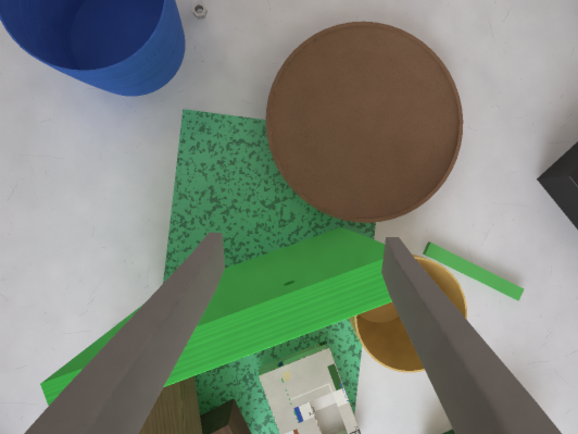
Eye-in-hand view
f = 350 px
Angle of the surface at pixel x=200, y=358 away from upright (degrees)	90 deg
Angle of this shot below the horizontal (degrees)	87 deg
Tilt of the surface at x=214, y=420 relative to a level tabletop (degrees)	90 deg
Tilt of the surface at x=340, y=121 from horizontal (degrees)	0 deg
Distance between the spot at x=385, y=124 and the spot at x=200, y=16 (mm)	219 mm
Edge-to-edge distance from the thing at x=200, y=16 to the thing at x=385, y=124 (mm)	94 mm
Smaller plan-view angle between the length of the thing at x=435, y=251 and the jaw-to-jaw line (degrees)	25 deg
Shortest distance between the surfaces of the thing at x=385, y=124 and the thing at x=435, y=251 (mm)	42 mm
